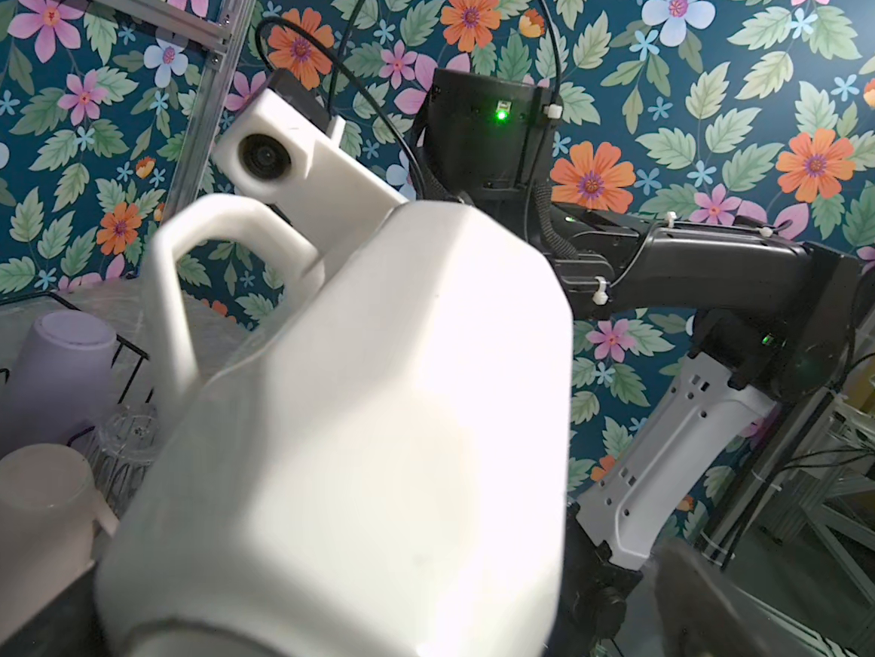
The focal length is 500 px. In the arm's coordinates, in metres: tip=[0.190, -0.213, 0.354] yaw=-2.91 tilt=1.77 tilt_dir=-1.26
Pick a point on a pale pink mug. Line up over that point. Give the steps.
Pale pink mug: pixel (16, 543)
Going straight down, the gripper lands at: (400, 571)
Gap right in the picture ≈ -0.159 m
Gap up in the picture ≈ 0.182 m
Picture right, in the arm's axes = (cos(yaw), sin(yaw)) = (cos(-2.91), sin(-2.91)) = (-0.973, -0.230)
Picture up, in the arm's axes = (-sin(yaw), cos(yaw)) = (0.230, -0.973)
Move = gap right × picture right + gap up × picture up = -0.159 × (-0.973, -0.230) + 0.182 × (0.230, -0.973) = (0.197, -0.141) m
Goal = tip + move = (0.190, -0.213) + (0.197, -0.141) = (0.387, -0.354) m
Distance to move = √(0.197² + (-0.141)²) = 0.242 m
Lined up to begin with (within 0.02 m)? 0.242 ≥ 0.02, so no
